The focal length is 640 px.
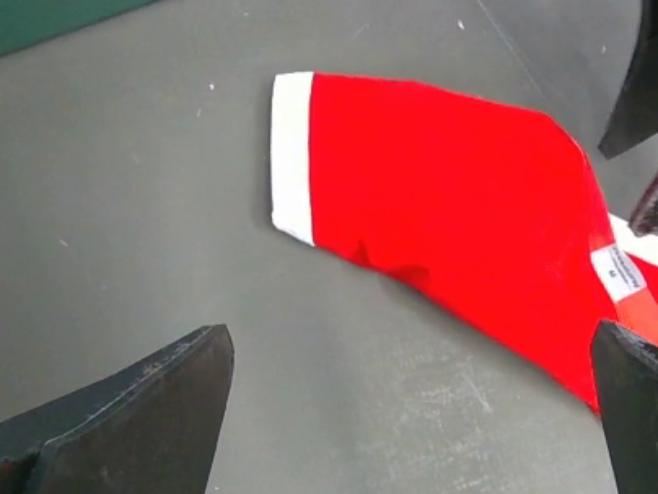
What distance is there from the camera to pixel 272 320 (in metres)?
0.326

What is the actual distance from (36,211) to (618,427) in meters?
0.279

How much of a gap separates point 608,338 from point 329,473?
0.211m

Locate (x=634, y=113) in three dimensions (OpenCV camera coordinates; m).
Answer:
(0.183, -0.080, 0.363)

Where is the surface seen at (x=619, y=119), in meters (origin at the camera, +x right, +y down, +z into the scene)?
(0.176, -0.077, 0.368)

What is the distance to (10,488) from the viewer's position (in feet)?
0.239

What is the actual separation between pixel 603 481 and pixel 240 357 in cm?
21.5

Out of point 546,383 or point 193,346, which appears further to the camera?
point 546,383

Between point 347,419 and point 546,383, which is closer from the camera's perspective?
point 347,419

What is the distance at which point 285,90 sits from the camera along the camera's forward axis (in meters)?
0.354

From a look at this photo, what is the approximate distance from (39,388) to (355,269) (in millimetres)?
158

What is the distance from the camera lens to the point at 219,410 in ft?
0.469

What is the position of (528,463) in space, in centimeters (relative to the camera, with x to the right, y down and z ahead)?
(10.9, 11.9, 33.6)

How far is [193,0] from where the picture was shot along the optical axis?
0.368 meters

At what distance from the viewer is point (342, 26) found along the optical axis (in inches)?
15.26

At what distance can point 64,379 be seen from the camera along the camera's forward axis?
11.68 inches

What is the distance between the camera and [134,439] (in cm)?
10.2

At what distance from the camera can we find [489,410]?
34.0cm

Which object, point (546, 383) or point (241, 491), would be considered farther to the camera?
point (546, 383)

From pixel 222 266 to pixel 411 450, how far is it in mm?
135

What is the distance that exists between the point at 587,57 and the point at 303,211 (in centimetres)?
24.4

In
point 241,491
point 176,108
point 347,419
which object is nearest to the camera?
point 241,491

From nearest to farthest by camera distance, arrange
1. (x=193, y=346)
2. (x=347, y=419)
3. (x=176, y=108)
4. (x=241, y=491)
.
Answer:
(x=193, y=346) < (x=241, y=491) < (x=347, y=419) < (x=176, y=108)
